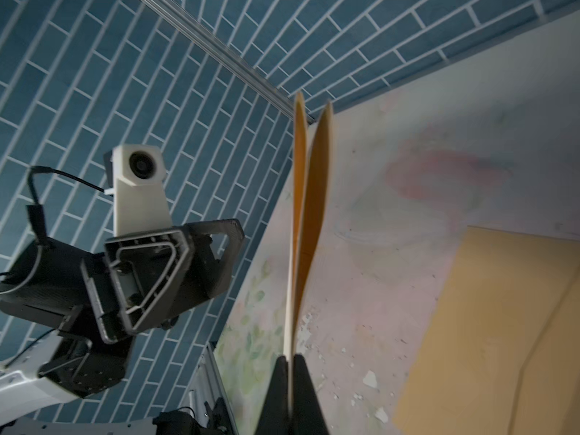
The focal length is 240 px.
Going by depth from the camera, is the letter seen at x=310, y=210 the nearer one relative to the spot at x=545, y=57? Yes
Which of the two, the spot at x=277, y=54 or the spot at x=179, y=267, is further from the camera? The spot at x=277, y=54 is further away.
How far does the spot at x=70, y=111 lie from the point of view of this shot? I'd say 56.1 centimeters.
